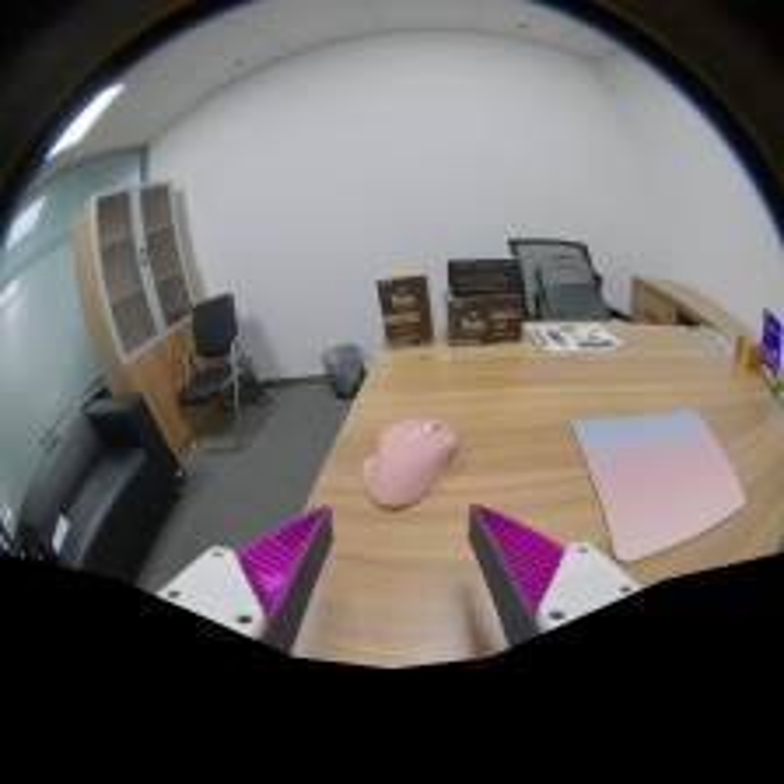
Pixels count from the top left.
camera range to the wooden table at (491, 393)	0.442 meters
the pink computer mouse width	0.073 meters
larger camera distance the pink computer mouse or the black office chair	the black office chair
